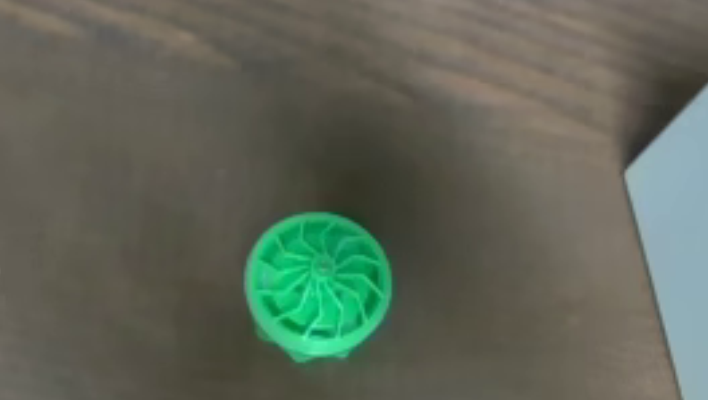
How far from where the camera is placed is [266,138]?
356 mm

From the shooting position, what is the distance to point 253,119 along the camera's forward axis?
35.9cm

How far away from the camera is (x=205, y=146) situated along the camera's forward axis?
1.153ft

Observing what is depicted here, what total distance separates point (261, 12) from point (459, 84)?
0.09 m

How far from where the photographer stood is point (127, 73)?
36.0 centimetres

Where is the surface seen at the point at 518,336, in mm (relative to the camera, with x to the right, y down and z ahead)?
(65, 54, 336)

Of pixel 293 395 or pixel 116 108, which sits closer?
pixel 293 395

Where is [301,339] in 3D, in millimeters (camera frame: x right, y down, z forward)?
(-18, 48, 299)

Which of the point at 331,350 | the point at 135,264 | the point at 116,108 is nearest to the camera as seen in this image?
the point at 331,350

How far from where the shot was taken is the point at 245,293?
1.079 feet

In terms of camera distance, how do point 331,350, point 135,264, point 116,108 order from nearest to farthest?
point 331,350
point 135,264
point 116,108

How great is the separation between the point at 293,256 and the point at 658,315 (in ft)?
0.50

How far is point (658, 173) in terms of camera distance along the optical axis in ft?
1.12

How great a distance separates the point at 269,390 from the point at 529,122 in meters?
0.16

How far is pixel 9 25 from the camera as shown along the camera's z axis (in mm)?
361

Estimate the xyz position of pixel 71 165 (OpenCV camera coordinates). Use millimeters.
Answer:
(-106, -12, 341)

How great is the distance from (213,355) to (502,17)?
196 mm

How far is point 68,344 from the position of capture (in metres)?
0.31

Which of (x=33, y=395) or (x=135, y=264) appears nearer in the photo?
(x=33, y=395)

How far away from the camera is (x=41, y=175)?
338 millimetres

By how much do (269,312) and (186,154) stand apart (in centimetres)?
8.1

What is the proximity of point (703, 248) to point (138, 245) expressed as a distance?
0.21 metres
